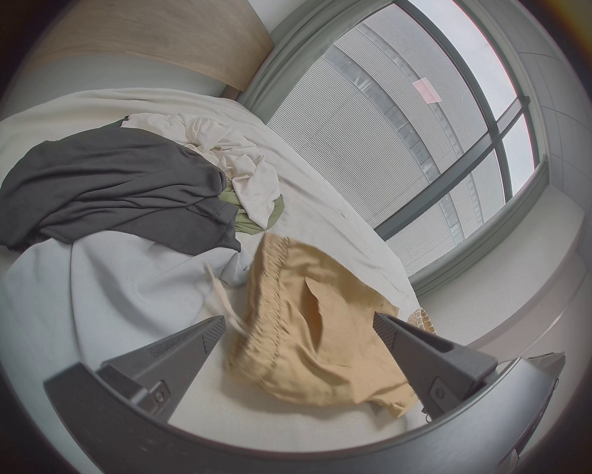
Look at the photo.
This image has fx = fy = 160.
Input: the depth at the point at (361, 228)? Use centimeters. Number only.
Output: 91.2
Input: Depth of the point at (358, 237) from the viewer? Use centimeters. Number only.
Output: 67.3
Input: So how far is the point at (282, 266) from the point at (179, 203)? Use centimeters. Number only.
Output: 13.5
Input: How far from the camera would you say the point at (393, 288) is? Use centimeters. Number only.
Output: 64.2
